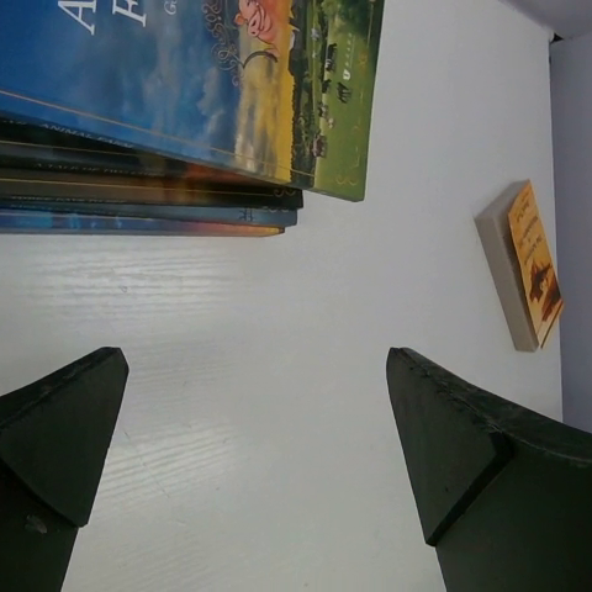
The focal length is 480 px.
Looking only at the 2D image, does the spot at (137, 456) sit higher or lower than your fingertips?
lower
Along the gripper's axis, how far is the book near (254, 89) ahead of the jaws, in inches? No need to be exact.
about 5 in
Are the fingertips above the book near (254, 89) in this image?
no
